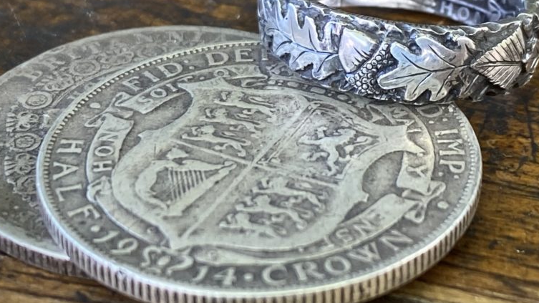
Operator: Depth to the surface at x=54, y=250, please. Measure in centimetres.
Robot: It's about 11.9 centimeters away.
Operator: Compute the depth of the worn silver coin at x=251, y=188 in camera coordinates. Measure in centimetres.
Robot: Somewhere near 12.2 centimeters.
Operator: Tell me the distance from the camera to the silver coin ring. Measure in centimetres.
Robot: Estimated at 12.8 centimeters.
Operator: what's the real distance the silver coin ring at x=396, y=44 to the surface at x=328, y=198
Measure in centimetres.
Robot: Looks like 1.4 centimeters.
